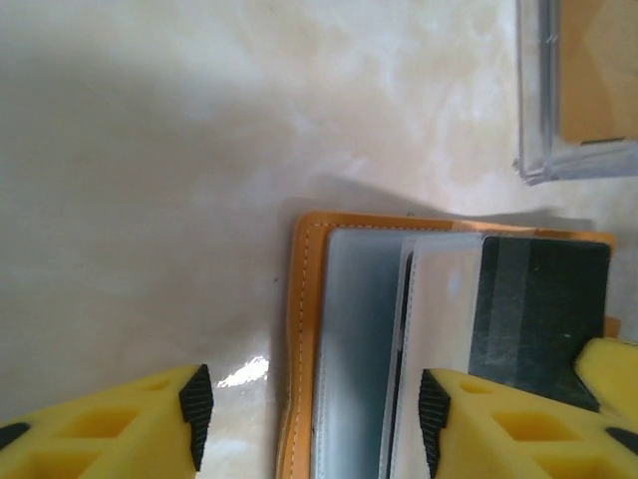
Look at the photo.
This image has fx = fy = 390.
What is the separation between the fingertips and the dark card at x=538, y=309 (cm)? Around 9.5 centimetres to the dark card at x=538, y=309.
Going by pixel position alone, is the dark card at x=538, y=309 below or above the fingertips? In the photo, the dark card at x=538, y=309 is above the fingertips.
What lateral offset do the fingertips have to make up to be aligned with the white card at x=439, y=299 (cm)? It comes to 3.7 centimetres to the right.
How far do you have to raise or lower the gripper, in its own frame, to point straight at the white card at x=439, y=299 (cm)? Looks like 0.5 centimetres up.
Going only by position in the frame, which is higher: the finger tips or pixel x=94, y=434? The finger tips are higher in the frame.
